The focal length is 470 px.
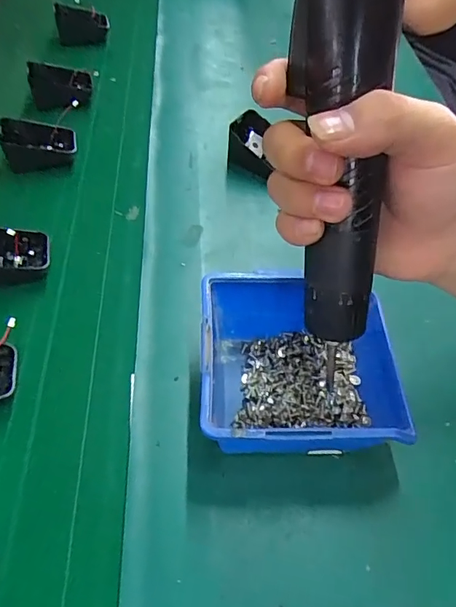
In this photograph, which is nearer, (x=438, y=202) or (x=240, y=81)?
(x=438, y=202)

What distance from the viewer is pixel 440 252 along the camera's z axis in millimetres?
231

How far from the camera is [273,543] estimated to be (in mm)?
271

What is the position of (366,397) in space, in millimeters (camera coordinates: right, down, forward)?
(89, 60, 304)

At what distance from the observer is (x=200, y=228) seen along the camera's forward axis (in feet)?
1.363

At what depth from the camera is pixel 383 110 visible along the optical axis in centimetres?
17.6

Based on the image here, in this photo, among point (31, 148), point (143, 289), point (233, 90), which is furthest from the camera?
point (233, 90)

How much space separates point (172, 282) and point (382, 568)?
0.798 feet

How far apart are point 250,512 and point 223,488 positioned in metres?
0.020

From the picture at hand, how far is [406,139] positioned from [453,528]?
0.749 feet

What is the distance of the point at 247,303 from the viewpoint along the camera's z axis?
0.324 m

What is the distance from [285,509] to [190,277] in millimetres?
191

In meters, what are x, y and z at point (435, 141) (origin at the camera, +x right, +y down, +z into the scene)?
(0.082, -0.064, 0.187)

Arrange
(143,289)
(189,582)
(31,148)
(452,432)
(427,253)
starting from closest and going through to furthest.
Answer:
(427,253) → (189,582) → (452,432) → (143,289) → (31,148)

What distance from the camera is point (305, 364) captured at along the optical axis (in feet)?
1.075

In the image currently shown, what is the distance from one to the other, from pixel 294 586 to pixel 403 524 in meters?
0.075

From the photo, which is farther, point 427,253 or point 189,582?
point 189,582

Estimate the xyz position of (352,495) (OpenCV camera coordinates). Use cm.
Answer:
(7.5, 11.6, 28.8)

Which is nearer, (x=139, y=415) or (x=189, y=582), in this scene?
(x=189, y=582)

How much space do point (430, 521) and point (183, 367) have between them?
182mm

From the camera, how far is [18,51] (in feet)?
1.994

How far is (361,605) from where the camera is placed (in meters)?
0.254

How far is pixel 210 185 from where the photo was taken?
0.459m
